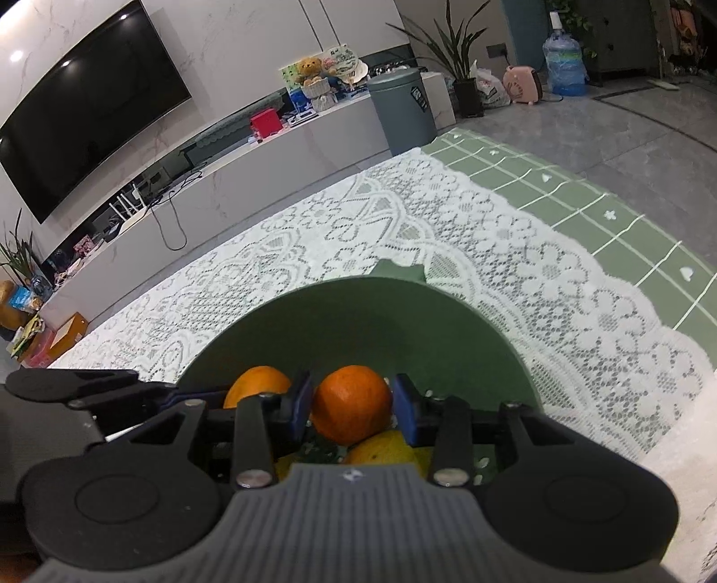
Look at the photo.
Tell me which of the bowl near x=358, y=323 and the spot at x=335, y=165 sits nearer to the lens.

bowl near x=358, y=323

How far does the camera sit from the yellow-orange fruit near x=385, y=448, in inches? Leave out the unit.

5.1

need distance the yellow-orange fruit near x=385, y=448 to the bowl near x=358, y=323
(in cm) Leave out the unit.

8.2

